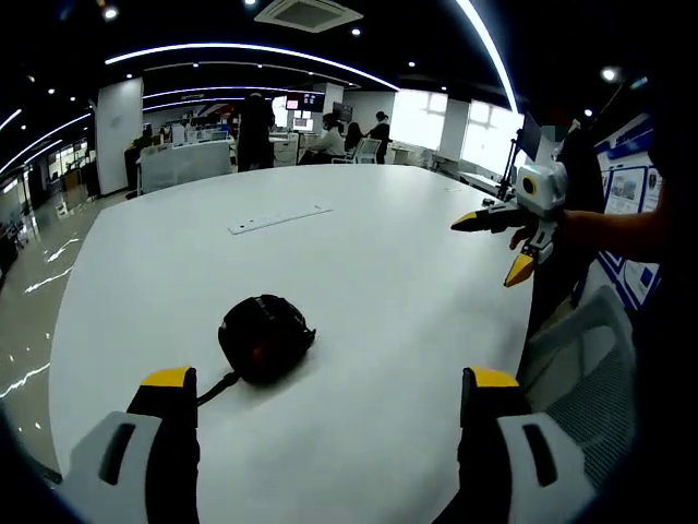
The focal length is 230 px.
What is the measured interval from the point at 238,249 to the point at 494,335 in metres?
0.515

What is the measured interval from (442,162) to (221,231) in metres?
5.794

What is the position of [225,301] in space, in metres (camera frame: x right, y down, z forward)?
(-0.177, 0.042, 0.318)

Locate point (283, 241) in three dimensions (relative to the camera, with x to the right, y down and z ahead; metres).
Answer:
(-0.129, -0.069, 0.489)

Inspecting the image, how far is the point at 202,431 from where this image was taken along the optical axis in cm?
16.3

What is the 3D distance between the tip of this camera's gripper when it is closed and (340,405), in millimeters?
137

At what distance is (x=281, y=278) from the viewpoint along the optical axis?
15.12 inches

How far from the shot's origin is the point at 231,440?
6.54 inches

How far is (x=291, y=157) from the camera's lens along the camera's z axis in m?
3.420

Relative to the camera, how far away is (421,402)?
23.4 cm

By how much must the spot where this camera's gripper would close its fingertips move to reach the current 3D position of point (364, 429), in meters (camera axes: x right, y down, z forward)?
(0.020, 0.104, 0.087)

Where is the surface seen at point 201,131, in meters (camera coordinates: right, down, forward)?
(-2.439, -2.450, 2.902)

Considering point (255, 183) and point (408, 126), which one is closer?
point (255, 183)

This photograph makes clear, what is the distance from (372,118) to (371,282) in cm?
680.0

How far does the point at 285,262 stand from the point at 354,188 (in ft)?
2.151

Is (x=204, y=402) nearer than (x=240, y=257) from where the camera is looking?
Yes

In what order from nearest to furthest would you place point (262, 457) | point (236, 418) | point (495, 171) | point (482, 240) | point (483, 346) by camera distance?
1. point (262, 457)
2. point (236, 418)
3. point (483, 346)
4. point (482, 240)
5. point (495, 171)

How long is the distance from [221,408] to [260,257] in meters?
0.295

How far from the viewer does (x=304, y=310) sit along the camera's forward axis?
0.334 metres

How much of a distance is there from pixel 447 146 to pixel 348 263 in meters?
5.775

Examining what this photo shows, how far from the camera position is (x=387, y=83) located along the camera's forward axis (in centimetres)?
445.2

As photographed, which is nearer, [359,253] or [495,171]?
[359,253]

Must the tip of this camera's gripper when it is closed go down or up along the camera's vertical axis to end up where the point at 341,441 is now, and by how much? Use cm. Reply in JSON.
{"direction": "down", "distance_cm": 11.0}

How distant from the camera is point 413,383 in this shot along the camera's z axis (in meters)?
0.256

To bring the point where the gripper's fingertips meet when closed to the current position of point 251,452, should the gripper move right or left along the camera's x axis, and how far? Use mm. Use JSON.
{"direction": "left", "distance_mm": 91}

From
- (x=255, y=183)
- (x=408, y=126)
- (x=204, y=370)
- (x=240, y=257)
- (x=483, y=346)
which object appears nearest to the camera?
(x=204, y=370)

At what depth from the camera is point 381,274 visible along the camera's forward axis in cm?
44.0
